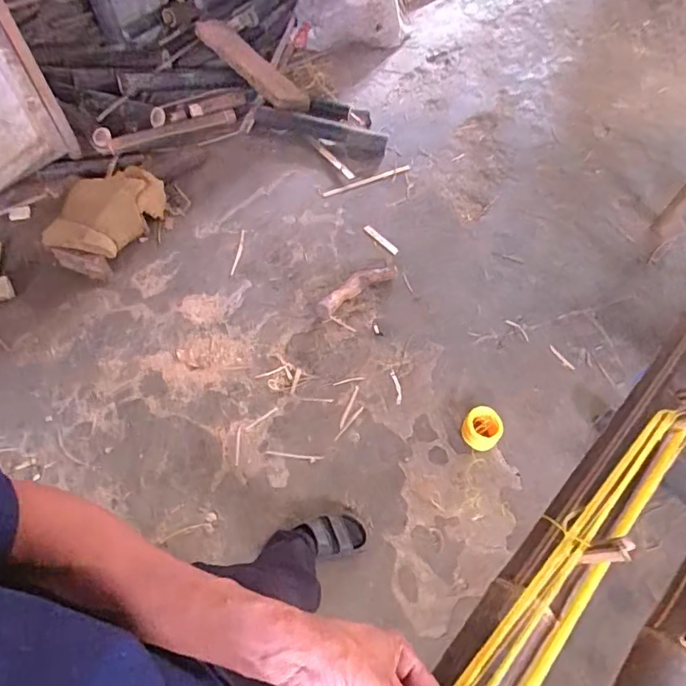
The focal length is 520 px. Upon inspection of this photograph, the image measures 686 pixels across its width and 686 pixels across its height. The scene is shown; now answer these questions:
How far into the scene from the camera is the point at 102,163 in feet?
6.15

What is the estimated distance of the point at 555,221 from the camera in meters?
1.75

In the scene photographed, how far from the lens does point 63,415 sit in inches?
56.26

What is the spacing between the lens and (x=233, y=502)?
50.80 inches

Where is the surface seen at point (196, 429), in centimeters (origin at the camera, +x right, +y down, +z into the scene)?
(-39.8, 23.4, 140.2)

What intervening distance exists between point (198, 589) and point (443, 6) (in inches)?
99.14

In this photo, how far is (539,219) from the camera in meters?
1.74

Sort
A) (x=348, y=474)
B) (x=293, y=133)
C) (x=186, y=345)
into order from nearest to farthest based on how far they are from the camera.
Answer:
(x=348, y=474), (x=186, y=345), (x=293, y=133)

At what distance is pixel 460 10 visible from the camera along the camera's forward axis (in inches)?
87.26

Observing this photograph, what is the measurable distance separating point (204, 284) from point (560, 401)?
1.10 m

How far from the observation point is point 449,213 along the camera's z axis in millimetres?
1734

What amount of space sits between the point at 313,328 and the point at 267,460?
41.7 cm

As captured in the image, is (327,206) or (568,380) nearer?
(568,380)

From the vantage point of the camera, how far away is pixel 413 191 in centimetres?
176.2

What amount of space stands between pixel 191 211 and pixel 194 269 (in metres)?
0.26

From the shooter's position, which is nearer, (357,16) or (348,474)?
(348,474)

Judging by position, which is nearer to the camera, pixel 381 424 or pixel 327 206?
pixel 381 424

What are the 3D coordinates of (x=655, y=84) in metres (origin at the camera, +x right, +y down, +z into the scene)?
(1.263, -1.044, 2.083)

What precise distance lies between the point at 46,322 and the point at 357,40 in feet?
5.13

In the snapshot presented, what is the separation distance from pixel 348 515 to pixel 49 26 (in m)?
2.21

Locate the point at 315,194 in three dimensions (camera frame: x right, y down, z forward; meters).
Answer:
(-0.097, -0.514, 1.795)

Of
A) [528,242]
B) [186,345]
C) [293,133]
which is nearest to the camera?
[186,345]

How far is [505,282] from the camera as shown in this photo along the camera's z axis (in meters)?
1.62
